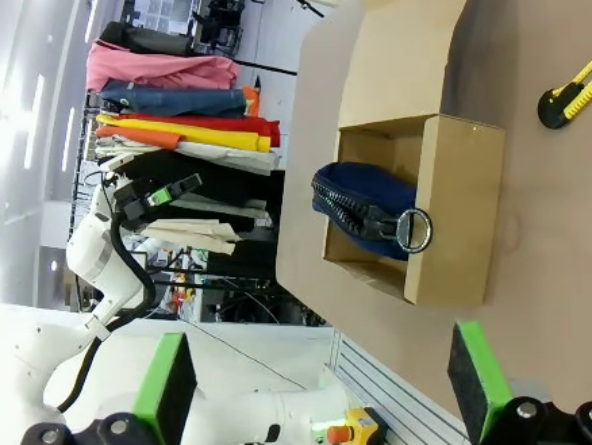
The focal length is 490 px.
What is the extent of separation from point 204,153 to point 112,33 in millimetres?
738

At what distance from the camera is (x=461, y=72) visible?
532mm

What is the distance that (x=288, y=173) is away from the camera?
1.126m

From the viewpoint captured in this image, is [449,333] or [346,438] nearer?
[449,333]

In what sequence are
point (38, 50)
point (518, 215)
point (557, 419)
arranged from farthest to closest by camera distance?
point (38, 50), point (518, 215), point (557, 419)

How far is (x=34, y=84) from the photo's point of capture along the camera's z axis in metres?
4.709

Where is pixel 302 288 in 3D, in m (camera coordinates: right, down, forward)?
(0.012, 0.132, 0.972)

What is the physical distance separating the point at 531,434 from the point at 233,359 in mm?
1852

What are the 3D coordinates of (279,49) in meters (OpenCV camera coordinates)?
(-0.174, -1.694, 4.599)

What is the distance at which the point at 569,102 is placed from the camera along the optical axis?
362 mm

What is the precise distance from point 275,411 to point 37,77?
5182mm

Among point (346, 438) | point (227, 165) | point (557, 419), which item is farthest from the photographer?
point (227, 165)

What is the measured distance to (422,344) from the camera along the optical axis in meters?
0.569

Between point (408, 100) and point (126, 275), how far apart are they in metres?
0.696

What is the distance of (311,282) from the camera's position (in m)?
0.934

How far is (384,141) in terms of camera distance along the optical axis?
26.31 inches

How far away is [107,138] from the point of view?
2.008m

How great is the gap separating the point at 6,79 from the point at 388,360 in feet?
14.435

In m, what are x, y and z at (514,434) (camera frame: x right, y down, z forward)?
(0.052, 0.052, 0.102)

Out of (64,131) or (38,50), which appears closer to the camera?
(38,50)

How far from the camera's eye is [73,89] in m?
5.939

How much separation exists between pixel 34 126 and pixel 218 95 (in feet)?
13.293

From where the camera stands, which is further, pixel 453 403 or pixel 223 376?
pixel 223 376
